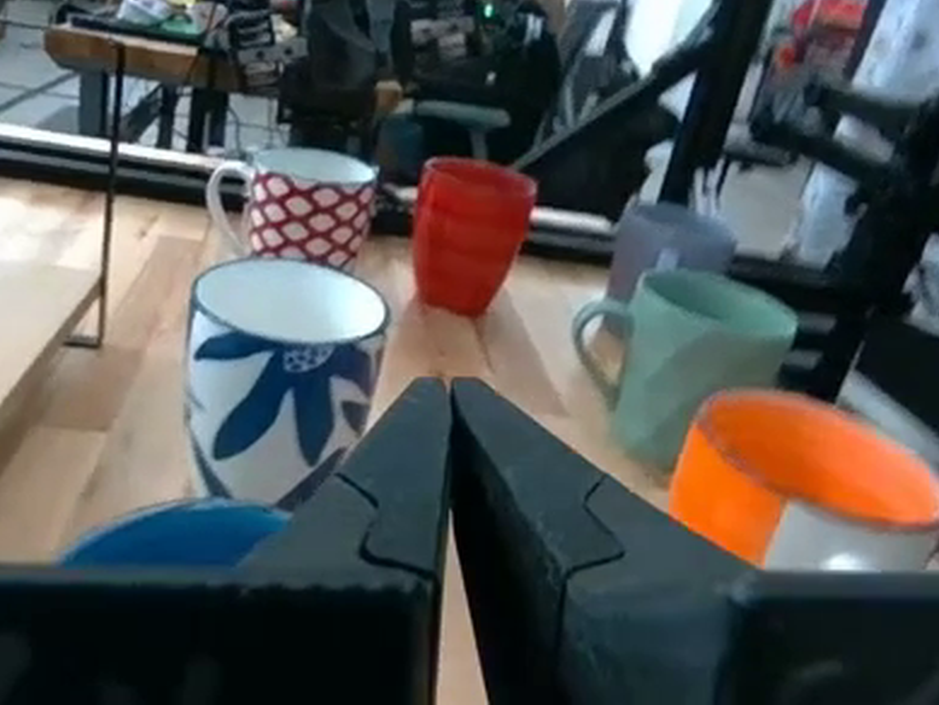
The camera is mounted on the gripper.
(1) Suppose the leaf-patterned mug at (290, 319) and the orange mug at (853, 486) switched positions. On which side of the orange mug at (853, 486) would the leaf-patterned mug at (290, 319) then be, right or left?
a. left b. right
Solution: b.
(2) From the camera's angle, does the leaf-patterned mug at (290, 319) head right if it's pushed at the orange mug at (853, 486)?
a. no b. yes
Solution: b.
